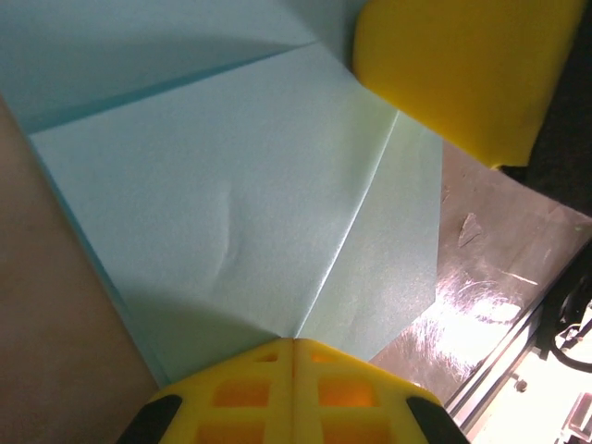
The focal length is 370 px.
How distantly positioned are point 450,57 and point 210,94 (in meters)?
0.040

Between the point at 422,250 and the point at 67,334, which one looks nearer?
the point at 67,334

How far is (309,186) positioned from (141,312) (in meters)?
0.043

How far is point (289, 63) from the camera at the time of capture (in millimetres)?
70

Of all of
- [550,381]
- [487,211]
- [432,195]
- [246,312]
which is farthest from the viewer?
[550,381]

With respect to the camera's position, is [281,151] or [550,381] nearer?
[281,151]

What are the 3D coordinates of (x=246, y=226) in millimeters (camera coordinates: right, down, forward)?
(-9, 0, 75)

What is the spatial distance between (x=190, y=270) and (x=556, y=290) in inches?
11.29

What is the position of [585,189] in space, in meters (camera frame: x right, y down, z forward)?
(0.047, -0.006, 0.057)

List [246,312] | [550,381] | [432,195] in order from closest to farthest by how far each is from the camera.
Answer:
[246,312], [432,195], [550,381]

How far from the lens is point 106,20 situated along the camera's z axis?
0.050 metres

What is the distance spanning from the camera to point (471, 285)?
162 millimetres

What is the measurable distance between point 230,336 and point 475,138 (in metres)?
0.063

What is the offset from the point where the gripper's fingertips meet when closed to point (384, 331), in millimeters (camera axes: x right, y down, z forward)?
(32, 2, 31)

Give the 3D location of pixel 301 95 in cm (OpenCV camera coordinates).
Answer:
(0.2, -2.6, 7.4)

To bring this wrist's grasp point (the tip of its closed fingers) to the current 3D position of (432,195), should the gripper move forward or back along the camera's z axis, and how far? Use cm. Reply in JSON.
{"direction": "forward", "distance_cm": 2.4}

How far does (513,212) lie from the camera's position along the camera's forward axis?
0.551ft

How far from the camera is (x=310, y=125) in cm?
7.7

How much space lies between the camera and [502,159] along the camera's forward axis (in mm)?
58

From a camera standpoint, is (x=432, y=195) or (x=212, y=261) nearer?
(x=212, y=261)

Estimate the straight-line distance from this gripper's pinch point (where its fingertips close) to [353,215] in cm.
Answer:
4.0

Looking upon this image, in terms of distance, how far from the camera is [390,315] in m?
0.124

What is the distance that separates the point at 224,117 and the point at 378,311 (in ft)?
0.270

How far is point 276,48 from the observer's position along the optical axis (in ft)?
0.220

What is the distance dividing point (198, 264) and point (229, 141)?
24 millimetres

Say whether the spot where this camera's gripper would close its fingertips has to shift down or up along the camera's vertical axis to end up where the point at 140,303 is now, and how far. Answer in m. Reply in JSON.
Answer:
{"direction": "up", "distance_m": 0.020}

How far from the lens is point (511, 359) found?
0.249 metres
